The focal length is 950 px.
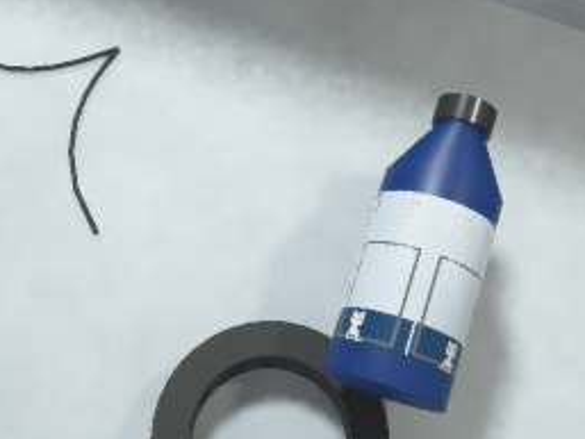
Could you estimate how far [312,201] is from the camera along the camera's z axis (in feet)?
1.725

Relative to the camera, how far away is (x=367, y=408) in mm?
457

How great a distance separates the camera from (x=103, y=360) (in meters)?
0.483

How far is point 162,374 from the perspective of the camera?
0.482 metres

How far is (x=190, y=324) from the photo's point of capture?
0.494 metres
